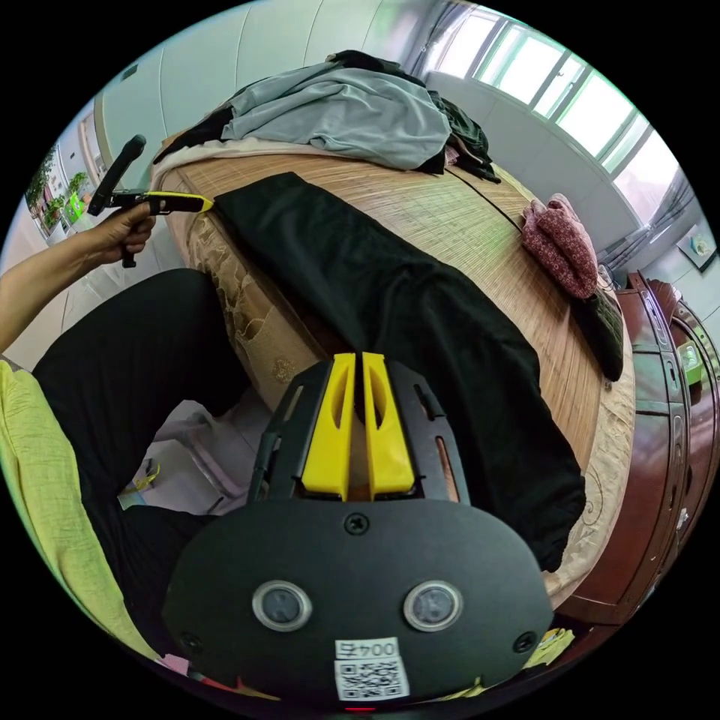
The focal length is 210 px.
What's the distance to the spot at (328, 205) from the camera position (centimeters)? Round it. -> 39 cm
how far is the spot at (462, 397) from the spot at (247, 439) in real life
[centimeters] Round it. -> 87 cm
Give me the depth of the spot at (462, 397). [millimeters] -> 311 mm
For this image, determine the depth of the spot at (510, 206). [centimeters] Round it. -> 71 cm
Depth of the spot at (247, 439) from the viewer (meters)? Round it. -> 0.82 m
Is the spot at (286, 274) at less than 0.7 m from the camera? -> yes
